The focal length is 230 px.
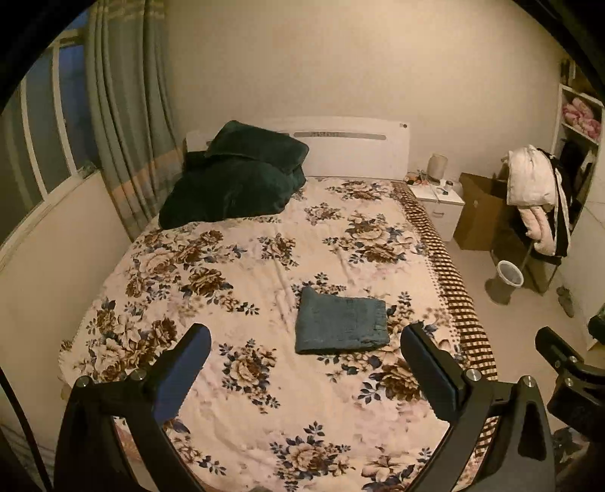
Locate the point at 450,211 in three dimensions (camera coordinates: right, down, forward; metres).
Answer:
(1.258, -0.394, 1.677)

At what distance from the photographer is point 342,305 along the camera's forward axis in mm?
844

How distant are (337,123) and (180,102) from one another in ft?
4.691

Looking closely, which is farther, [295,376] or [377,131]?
[377,131]

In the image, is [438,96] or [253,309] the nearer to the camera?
[253,309]

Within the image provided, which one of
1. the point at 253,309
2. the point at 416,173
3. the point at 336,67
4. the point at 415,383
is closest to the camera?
the point at 415,383

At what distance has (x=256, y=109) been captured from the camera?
1609mm

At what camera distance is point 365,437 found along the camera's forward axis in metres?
0.513

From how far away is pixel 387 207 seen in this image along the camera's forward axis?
145.5cm

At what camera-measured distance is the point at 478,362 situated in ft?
2.022

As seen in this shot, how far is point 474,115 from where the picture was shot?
1.375 m

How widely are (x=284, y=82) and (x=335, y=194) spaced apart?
102.8 centimetres

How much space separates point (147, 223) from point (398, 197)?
1.920 m

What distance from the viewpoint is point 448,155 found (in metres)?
1.702

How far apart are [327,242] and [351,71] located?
1406mm

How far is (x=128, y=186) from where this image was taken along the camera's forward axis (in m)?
1.242

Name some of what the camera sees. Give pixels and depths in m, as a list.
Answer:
- floral bed (265, 397): 0.616 m

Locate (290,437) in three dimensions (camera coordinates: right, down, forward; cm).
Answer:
(-4.0, 52.6, 52.4)
